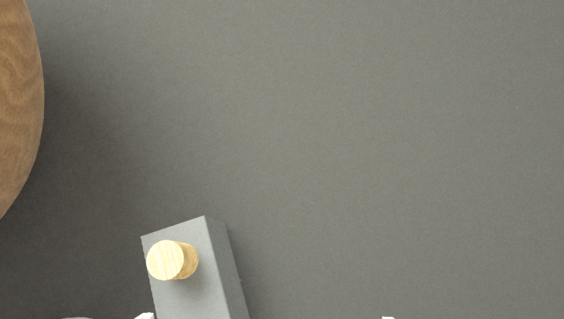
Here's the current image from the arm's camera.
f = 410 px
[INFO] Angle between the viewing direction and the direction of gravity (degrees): 17°
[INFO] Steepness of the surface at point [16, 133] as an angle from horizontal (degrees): 67°
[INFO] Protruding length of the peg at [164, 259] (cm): 2 centimeters
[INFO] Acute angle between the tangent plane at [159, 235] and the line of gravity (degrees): 89°
